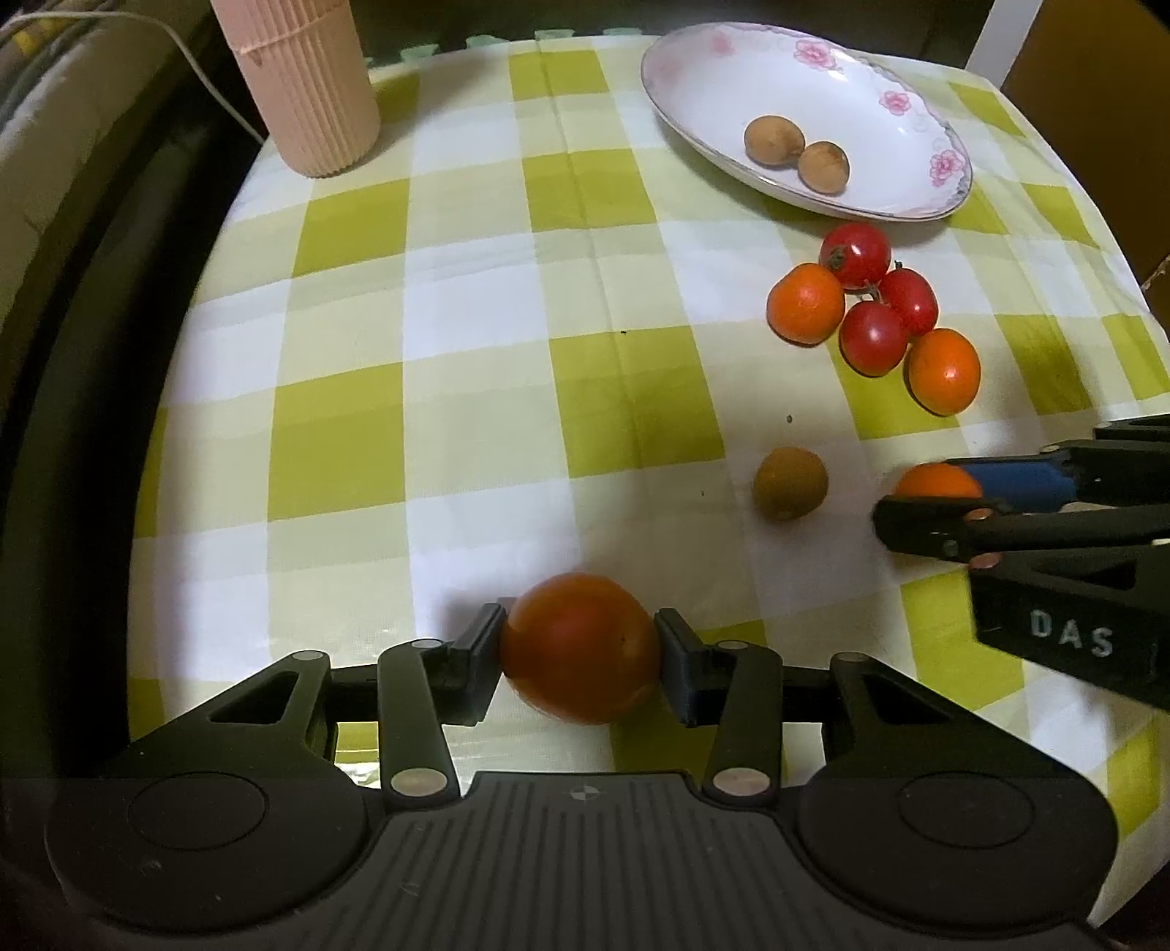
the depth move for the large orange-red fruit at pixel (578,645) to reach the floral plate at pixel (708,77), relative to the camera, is farther
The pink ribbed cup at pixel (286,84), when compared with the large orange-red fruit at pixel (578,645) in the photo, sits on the left.
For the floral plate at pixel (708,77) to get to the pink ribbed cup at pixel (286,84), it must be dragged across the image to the left.
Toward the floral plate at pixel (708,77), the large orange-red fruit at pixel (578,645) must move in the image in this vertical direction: up.
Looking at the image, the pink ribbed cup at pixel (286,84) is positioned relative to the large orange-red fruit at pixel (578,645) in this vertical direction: up.
